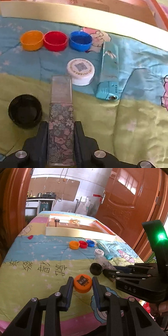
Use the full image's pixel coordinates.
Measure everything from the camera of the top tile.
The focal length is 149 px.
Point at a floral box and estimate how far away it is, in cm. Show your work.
Location: (61, 134)
Edges: (48, 121), (74, 121)
Size in the image = 74 - 48 = 26 px
Real size ≈ 2.0 cm
Depth = focal length × real size / size in the image = 149 × 2.0 / 26 = 11.5 cm
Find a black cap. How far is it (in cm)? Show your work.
Location: (25, 111)
Edges: (23, 94), (27, 129)
Size in the image = √((27 - 23)² + (129 - 94)²) = 35 px
Real size ≈ 3.2 cm
Depth = focal length × real size / size in the image = 149 × 3.2 / 35 = 13.6 cm
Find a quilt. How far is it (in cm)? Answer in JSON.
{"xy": [137, 115], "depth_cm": 13.4}
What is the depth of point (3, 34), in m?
0.202
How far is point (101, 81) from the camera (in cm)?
14.6
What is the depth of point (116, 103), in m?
0.142
